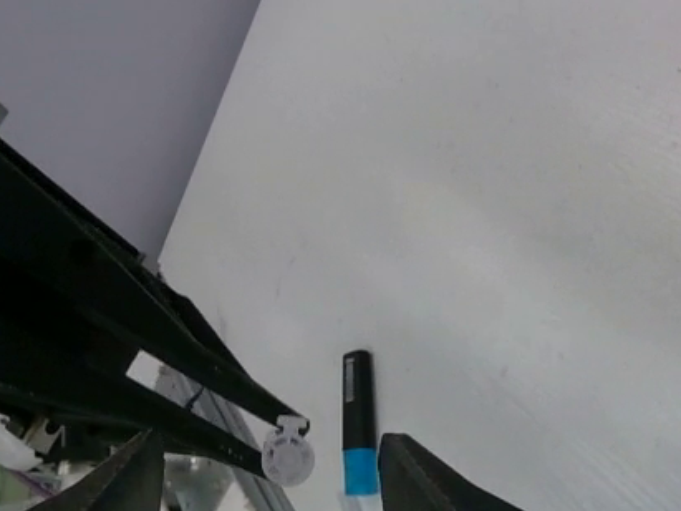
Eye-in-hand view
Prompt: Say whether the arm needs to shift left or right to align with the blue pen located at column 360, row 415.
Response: right

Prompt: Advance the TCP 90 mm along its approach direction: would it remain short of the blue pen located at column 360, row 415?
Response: yes

